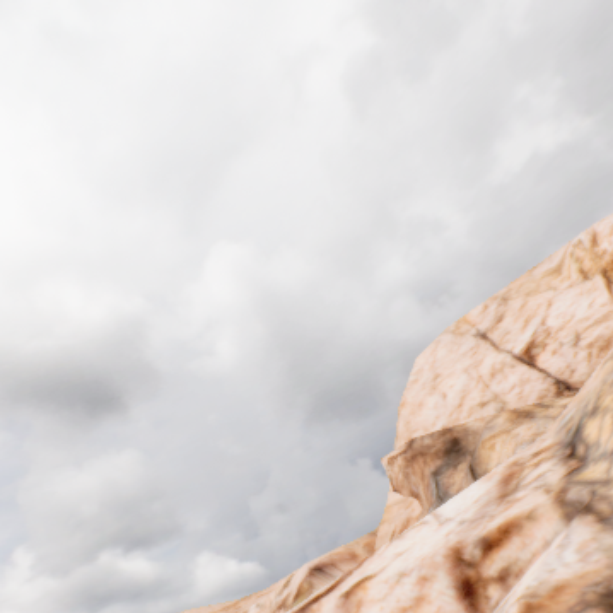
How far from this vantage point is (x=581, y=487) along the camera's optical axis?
11.6 m

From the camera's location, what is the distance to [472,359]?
37.8 metres

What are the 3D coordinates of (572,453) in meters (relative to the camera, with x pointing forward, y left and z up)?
(13.23, -6.43, -3.67)

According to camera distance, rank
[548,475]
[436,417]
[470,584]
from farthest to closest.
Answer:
1. [436,417]
2. [548,475]
3. [470,584]

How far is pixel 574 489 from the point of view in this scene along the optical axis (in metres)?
11.6

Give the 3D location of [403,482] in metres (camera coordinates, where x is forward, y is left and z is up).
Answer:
(34.32, -6.25, -11.57)

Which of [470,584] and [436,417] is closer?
[470,584]

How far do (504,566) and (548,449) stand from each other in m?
3.92

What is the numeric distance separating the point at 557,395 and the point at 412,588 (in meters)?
22.8

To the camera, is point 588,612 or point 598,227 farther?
point 598,227

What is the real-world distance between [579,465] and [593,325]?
21532mm

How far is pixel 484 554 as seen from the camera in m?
11.6

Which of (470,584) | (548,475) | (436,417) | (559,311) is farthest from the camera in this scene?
(436,417)

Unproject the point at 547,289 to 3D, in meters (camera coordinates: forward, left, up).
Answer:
(36.62, -15.40, 0.69)

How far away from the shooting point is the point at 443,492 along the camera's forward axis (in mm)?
30164

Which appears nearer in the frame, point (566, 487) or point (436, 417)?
point (566, 487)

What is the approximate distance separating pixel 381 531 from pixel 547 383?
1360cm

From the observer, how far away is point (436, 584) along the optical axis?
38.5 feet

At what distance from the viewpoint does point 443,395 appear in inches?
1478

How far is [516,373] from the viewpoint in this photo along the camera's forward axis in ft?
112

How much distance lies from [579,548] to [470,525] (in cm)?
290

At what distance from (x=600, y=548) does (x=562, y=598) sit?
51.4 inches

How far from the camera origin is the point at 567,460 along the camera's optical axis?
1306 cm
